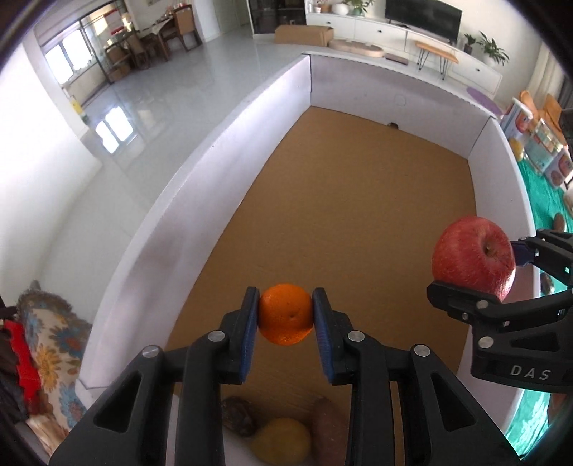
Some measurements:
### From the camera, how far is the spot at pixel (x=469, y=181)? [m] Number only.
0.224

### What is the direct line distance between the spot at pixel (x=285, y=142) and the spot at pixel (x=319, y=299)? [m] Number only.
0.232

### Judge whether the spot at pixel (x=285, y=142) lies more than 0.58m away from the camera. Write 1 for yes and 0 for no.
0

### how far is the spot at pixel (x=231, y=410) from the spot at pixel (x=200, y=279) in real life
[m] Number only.
0.131

### Is the spot at pixel (x=236, y=273) less than 0.3m out from the lens? Write 1 for yes and 0 for no.
1

